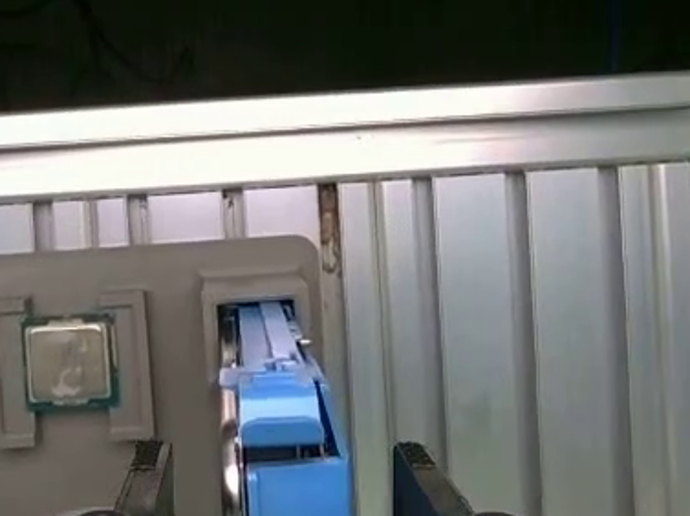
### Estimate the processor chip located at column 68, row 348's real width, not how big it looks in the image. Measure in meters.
roughly 0.034 m

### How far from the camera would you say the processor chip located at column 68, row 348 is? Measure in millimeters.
I'd say 283 mm.

